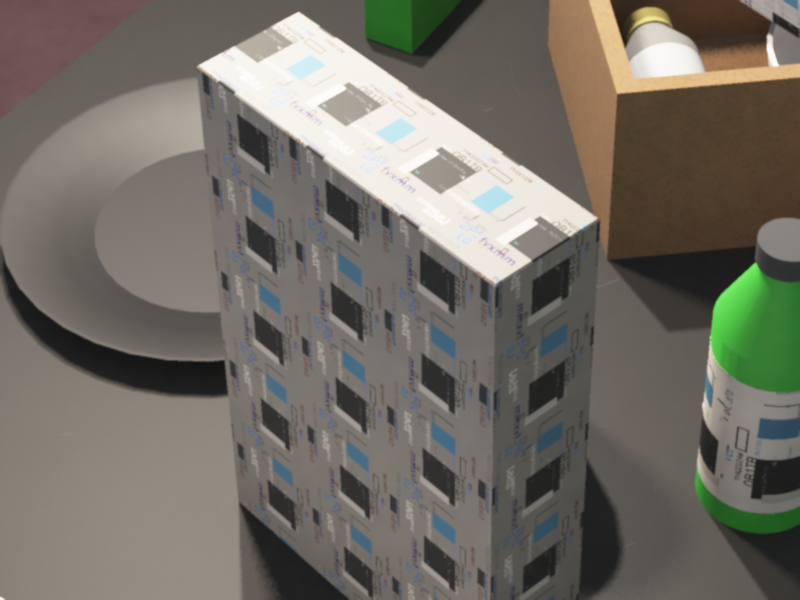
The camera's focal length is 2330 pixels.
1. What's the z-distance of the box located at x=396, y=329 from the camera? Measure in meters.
1.0 m.
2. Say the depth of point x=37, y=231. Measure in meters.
1.3 m.
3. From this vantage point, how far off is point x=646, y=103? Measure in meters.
1.2 m.
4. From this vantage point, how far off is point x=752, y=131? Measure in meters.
1.3 m.
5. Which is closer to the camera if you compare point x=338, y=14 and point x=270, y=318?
Point x=270, y=318.
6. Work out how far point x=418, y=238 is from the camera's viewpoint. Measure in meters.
0.9 m.
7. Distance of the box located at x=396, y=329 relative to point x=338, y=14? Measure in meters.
0.6 m.
